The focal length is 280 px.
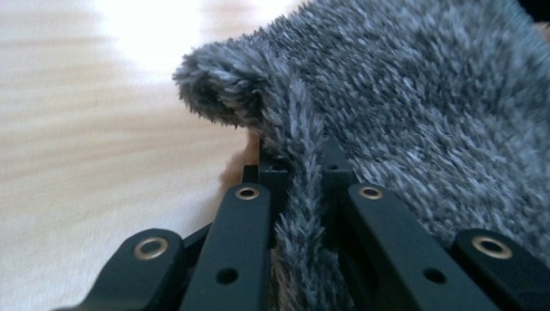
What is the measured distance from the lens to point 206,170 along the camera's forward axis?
0.192 meters

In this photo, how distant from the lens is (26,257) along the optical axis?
13.8 cm

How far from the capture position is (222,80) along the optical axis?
100mm

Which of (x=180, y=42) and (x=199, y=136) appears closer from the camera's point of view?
(x=199, y=136)

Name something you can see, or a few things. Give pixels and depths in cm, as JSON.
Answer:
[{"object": "cloth", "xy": [417, 109], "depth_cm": 14.8}]

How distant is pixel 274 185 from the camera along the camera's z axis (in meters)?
0.089

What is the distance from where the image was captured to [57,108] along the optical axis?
0.188 metres

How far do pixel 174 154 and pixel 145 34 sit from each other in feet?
0.444

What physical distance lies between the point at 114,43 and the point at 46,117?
0.090 metres

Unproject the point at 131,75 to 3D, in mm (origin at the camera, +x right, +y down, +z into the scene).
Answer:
(-113, -63, 221)

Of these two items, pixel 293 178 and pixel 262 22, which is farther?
pixel 262 22

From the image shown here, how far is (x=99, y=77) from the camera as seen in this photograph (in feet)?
0.697

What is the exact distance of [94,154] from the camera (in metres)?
0.177

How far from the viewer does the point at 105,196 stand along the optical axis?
0.164m

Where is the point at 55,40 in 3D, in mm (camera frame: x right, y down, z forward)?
(-174, -91, 221)

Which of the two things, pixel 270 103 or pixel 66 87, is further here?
pixel 66 87

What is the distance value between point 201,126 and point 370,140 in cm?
12.4
